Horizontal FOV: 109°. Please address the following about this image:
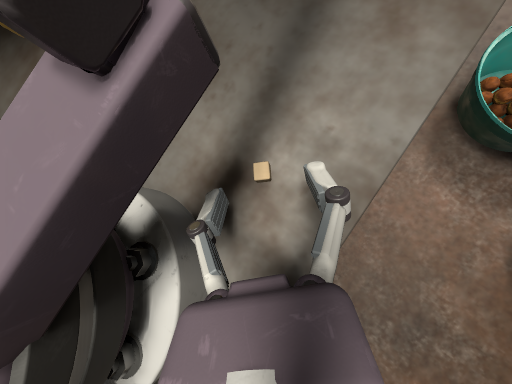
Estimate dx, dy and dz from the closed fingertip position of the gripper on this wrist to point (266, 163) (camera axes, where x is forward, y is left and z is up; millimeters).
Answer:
(26, -3, 25)

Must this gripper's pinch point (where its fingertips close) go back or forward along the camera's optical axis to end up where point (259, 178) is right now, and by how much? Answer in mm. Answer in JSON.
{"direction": "forward", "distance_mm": 26}

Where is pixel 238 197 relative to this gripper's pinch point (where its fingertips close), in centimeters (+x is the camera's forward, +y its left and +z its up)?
(3.9, 2.2, -0.4)

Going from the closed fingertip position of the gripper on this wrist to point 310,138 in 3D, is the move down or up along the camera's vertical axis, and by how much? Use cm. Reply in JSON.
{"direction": "up", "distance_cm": 4.7}

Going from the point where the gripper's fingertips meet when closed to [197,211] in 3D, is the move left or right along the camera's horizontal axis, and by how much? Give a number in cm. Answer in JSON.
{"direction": "left", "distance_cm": 6.1}

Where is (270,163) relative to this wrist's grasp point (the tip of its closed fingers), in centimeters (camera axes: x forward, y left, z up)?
(3.7, -0.7, 2.6)

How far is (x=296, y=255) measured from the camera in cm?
15.0

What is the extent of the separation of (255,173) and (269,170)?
0.012 meters

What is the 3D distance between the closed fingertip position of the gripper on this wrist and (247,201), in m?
0.040

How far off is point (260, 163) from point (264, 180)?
1.5cm

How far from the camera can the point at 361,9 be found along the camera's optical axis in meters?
0.168

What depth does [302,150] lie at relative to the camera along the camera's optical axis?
0.529 feet

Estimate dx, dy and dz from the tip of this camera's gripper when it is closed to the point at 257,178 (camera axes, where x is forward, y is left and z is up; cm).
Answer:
(2.6, 0.4, 1.2)

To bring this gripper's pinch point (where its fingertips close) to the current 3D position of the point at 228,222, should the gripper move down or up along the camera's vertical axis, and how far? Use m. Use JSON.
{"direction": "down", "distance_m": 0.027}

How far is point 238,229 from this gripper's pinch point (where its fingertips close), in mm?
52

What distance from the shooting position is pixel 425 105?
5.68 inches

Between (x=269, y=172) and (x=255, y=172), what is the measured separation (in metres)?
0.012

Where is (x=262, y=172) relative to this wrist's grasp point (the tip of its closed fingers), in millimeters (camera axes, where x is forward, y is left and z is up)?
(26, 0, 17)

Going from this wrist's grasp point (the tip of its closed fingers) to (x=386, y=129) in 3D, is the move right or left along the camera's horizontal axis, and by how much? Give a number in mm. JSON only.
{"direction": "right", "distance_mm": 99}

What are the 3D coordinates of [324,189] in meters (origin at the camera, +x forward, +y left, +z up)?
(0.103, -0.038, 0.001)
